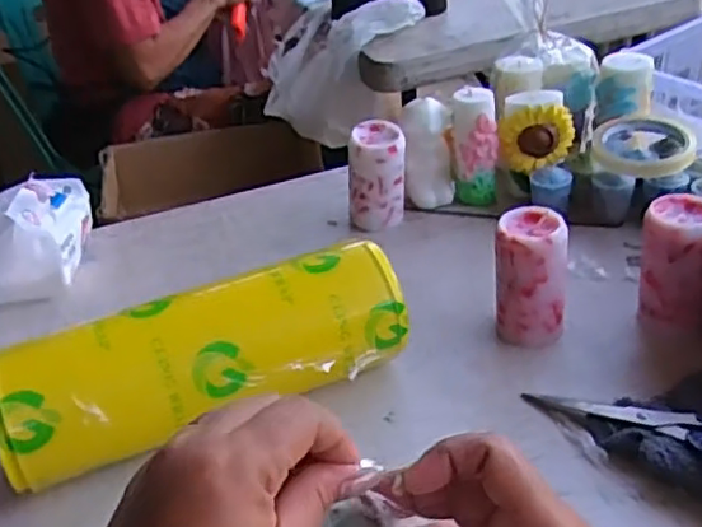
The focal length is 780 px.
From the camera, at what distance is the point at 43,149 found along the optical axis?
62.18 inches

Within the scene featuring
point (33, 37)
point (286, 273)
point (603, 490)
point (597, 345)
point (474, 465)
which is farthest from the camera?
point (33, 37)

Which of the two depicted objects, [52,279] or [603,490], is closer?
[603,490]

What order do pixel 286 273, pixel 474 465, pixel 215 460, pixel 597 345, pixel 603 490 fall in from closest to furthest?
1. pixel 215 460
2. pixel 474 465
3. pixel 603 490
4. pixel 286 273
5. pixel 597 345

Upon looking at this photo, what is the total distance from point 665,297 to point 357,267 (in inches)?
8.83

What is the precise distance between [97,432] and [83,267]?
0.28 meters

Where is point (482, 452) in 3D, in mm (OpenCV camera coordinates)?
(53, 76, 313)

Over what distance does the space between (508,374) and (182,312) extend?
9.30 inches

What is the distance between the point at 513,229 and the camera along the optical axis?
0.56m

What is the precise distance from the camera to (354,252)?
54.8 centimetres

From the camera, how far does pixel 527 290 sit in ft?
1.84

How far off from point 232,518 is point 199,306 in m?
0.28

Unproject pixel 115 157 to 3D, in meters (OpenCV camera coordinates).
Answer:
(-0.424, -0.191, 1.418)

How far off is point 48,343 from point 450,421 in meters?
0.27

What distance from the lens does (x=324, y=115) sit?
128.9 cm

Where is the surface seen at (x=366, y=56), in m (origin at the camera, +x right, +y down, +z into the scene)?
(0.024, -0.311, 1.182)

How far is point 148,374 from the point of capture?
0.49 m

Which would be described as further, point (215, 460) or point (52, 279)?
point (52, 279)

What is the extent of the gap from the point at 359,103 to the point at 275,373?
811mm

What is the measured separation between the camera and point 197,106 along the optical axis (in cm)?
148.1

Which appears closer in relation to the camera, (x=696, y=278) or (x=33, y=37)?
(x=696, y=278)

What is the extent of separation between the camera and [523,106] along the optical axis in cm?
72.2

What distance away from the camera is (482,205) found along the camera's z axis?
766mm
